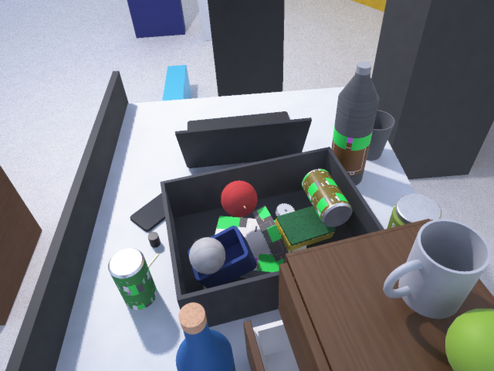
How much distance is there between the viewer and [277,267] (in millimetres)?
797

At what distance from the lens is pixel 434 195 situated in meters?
2.054

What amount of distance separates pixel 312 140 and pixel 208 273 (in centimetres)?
57.9

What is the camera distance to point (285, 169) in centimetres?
93.2

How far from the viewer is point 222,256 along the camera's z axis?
0.710 meters

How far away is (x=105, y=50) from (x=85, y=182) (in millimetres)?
2940

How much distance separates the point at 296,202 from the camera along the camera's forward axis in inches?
37.96

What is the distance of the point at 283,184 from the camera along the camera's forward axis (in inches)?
37.95

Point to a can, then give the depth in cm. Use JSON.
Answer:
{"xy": [326, 198], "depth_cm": 79.6}

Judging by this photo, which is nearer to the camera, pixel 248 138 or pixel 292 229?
pixel 292 229

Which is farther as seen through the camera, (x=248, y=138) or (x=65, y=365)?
(x=248, y=138)

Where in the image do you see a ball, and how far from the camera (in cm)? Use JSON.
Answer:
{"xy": [207, 255], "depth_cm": 69.4}

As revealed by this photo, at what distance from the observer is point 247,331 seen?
604 millimetres

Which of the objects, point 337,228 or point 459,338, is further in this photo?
point 337,228

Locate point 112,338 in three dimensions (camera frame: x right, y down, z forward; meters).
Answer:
(-0.254, 0.289, 0.743)

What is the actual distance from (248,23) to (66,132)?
146.6cm

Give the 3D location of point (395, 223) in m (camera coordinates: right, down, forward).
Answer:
(0.288, 0.074, 0.764)

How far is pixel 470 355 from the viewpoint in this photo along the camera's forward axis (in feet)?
1.210

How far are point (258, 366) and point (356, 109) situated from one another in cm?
54.6
